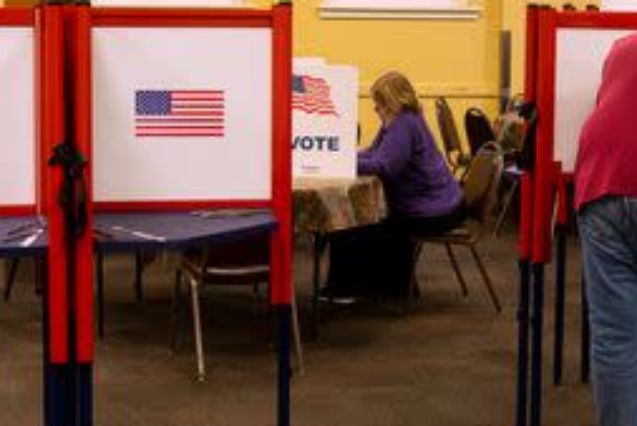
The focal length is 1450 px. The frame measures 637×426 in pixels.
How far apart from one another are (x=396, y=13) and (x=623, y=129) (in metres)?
8.27

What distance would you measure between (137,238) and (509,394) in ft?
7.89

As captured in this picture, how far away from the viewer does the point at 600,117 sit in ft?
13.3

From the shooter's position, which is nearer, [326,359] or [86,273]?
[86,273]

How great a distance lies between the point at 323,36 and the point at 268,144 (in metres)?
8.48

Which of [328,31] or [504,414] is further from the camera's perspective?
[328,31]

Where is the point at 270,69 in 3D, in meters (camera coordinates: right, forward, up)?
(-0.12, 3.59, 0.36)

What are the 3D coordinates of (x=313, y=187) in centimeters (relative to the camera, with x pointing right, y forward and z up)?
(-2, 602, 11)

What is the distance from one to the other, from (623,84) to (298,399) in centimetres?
192

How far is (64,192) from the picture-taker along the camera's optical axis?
316 centimetres

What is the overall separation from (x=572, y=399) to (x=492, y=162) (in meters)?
1.84

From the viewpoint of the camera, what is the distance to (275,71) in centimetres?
358

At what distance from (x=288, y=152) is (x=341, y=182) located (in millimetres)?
2521

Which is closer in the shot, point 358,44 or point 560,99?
point 560,99

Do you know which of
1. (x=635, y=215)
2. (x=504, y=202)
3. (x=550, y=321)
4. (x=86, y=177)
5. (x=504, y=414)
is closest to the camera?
(x=86, y=177)

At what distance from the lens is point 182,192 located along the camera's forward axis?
357 centimetres

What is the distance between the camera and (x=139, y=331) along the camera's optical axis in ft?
20.8

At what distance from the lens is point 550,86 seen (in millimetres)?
4423

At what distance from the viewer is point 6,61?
3.45 m

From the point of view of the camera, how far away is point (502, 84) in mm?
12251

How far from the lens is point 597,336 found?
4115 millimetres

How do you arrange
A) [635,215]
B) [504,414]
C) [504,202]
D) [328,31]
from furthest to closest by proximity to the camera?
[328,31], [504,202], [504,414], [635,215]

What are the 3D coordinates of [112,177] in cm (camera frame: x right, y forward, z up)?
(-50, 350, 9)
